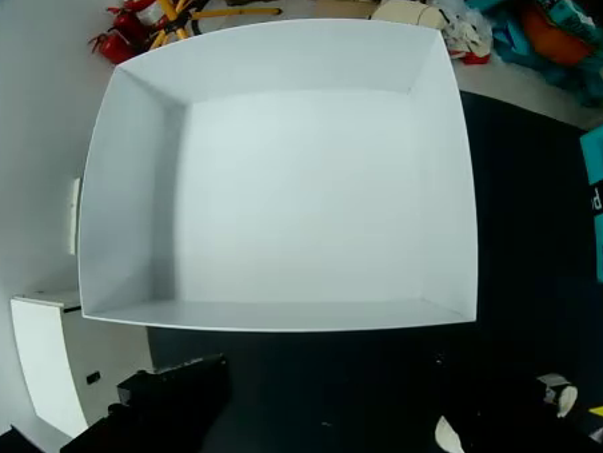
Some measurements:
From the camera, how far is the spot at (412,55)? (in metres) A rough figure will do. about 0.27 metres
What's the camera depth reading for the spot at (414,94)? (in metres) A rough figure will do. about 0.33 metres
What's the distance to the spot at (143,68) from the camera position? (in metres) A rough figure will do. about 0.28 metres
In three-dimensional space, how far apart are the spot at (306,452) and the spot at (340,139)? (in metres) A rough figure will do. about 0.44 metres
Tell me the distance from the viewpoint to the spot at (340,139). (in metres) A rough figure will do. about 0.36 metres
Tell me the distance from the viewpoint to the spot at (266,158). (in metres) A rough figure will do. about 0.36 metres
